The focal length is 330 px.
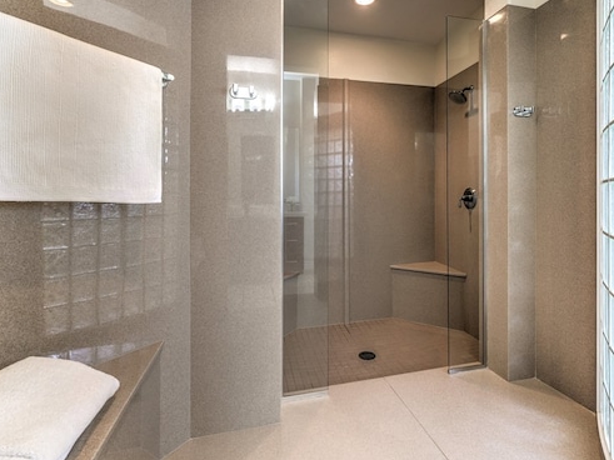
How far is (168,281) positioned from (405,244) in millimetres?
2162

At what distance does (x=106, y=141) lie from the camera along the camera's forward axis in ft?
3.45

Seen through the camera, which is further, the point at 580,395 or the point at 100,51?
the point at 580,395

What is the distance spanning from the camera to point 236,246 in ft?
4.94

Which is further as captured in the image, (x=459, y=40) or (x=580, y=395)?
(x=459, y=40)

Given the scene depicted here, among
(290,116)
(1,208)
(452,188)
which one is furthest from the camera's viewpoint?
(452,188)

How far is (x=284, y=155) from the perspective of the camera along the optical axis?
1724 mm

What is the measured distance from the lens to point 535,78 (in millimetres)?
1721

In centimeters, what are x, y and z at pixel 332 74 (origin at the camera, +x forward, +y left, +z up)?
(269, -22, 131)

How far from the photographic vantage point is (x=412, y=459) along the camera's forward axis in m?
1.29

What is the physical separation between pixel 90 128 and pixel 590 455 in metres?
2.15

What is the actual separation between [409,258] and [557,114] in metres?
1.67

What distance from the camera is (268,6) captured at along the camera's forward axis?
4.82ft

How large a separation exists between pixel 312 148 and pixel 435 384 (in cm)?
153

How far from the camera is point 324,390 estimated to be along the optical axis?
1809 millimetres

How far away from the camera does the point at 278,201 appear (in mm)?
1529

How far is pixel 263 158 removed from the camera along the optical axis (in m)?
1.51

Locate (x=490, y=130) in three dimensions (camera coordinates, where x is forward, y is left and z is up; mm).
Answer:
(1845, -1099, 594)

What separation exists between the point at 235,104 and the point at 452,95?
5.27 ft

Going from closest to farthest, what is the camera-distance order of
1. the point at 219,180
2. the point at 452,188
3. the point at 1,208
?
the point at 1,208
the point at 219,180
the point at 452,188

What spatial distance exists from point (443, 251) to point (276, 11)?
7.65ft

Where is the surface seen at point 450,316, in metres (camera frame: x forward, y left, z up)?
(2.16, -0.98, -0.59)

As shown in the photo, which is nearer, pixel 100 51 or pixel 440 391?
pixel 100 51
